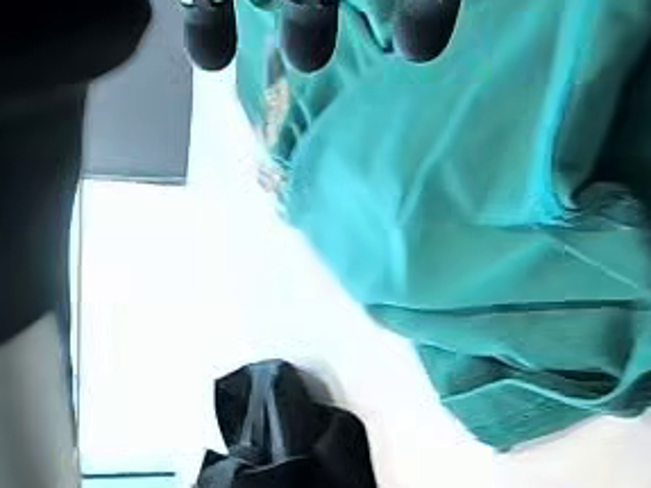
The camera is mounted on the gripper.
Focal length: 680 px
Out of the spot at pixel (432, 255) and the spot at pixel (325, 166), which one is the farther away?

The spot at pixel (325, 166)

What depth would a depth sensor at the camera report for the spot at pixel (264, 434)?

63.0 cm

Give me the depth of the spot at pixel (438, 441).

44.5 cm

Does the spot at pixel (495, 194) fall at a range of less than 54 cm from the camera?

Yes

From where this photo was taken, how far away is the spot at pixel (314, 484)?

55.8 cm

how far away is the spot at pixel (443, 436) from the camera in this shot

44.2 cm

How far apart are the spot at pixel (495, 194) and the spot at pixel (438, 441) in real space, point to point?

20.6 cm

distance from the spot at pixel (432, 255) to the spot at pixel (264, 434)?

35.9 cm

